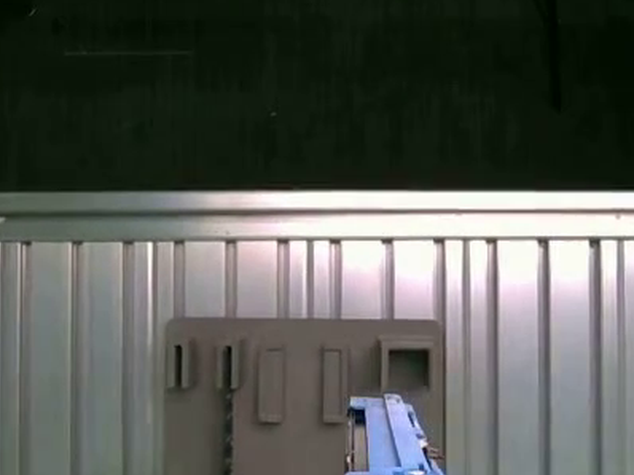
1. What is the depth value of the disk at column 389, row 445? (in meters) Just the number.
0.190
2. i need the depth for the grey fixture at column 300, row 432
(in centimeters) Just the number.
46.0
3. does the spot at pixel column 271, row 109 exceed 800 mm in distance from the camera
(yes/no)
yes
